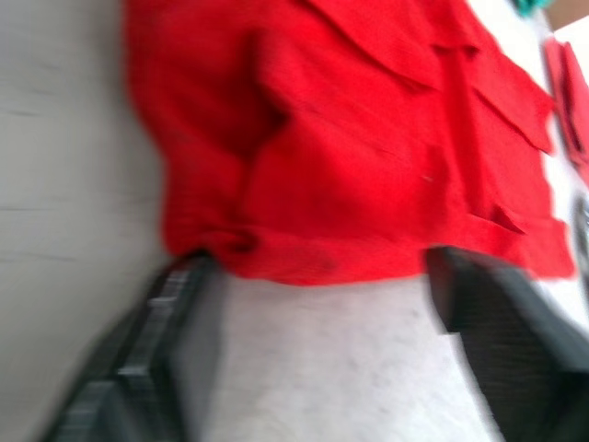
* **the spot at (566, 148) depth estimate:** 17 inches
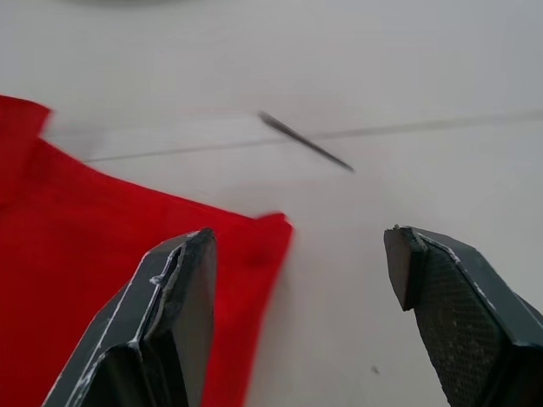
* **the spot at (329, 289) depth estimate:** 5 inches
